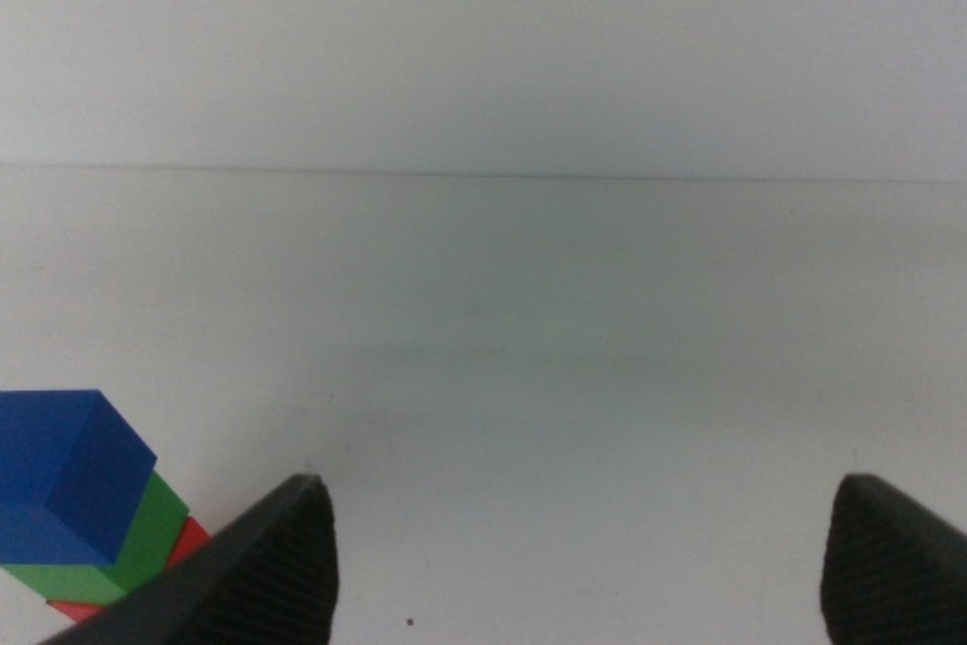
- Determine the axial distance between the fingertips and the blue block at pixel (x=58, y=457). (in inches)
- 6.4 in
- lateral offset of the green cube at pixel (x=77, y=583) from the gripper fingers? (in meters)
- left 0.200 m
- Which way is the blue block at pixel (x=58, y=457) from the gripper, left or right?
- left
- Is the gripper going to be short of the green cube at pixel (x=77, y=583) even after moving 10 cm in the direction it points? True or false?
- true
